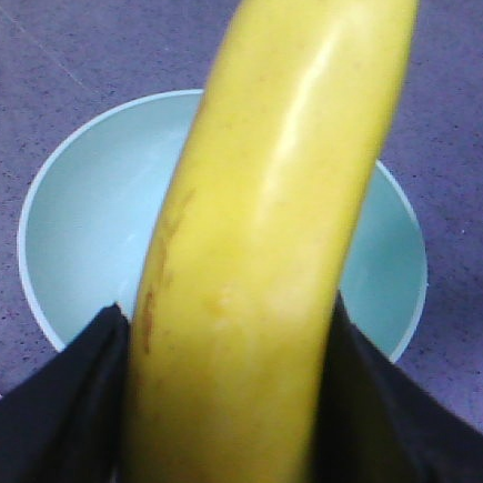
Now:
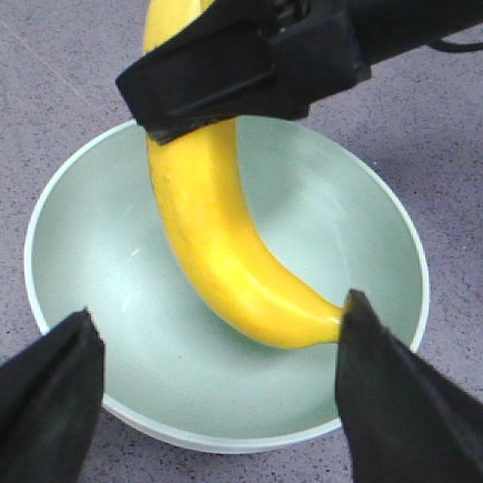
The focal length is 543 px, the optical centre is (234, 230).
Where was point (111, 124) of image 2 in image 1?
[107, 108]
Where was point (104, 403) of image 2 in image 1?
hidden
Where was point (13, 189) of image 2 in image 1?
[8, 174]
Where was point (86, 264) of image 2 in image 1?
[80, 249]
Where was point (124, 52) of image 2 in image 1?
[121, 35]
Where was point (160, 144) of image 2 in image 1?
moved
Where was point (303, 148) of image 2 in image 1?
hidden
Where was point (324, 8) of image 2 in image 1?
moved
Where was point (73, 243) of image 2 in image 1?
[68, 228]
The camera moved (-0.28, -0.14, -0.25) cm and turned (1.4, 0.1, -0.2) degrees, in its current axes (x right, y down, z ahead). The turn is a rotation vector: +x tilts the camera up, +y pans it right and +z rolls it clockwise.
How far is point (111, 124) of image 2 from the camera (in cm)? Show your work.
Same point in image 1: (107, 108)
Lens distortion: small
Corrected for the turn = (107, 108) rotated by (-1.4, -0.1, 0.2) degrees = (107, 121)
Parallax in x = 107 - 111 = -4 px, too small to triangulate
Estimated depth ≈ 44.6 cm
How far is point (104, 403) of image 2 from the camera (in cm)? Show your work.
Same point in image 1: hidden, so can't triangulate
Estimated depth ≈ 20.8 cm
